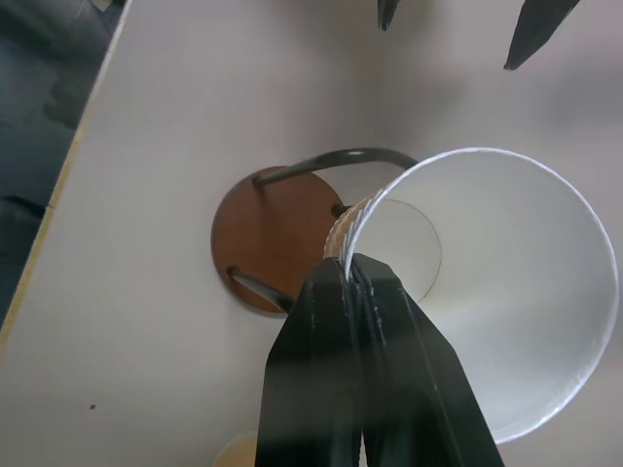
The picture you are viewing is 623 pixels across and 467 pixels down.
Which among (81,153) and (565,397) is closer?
(565,397)

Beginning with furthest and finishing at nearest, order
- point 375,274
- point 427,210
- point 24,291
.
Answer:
point 24,291 → point 427,210 → point 375,274

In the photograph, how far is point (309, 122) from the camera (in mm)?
289

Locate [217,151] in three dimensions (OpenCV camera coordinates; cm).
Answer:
(-6.2, -5.7, 26.6)

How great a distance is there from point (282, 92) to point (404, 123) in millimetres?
108

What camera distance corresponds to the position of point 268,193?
27.9 cm

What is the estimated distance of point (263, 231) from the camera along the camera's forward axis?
10.92 inches

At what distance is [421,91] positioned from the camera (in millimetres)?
328

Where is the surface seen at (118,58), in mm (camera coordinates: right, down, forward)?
(-122, -113, 245)

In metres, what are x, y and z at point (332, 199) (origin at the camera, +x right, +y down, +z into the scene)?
(0.020, -0.026, 0.298)

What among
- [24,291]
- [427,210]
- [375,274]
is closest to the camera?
[375,274]

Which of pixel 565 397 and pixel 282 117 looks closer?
pixel 565 397

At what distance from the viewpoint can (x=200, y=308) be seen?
0.876 feet

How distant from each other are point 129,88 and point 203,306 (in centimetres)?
15.4

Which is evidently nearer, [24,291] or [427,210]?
[427,210]

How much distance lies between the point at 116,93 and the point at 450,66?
274 mm

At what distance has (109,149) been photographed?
24.5 centimetres

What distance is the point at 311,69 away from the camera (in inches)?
11.41

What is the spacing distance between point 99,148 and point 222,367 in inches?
6.66

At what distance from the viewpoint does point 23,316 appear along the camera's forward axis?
23.1 cm

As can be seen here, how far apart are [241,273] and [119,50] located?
0.550 feet

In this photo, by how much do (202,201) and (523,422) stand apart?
0.733ft

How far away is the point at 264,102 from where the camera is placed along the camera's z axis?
0.28 m
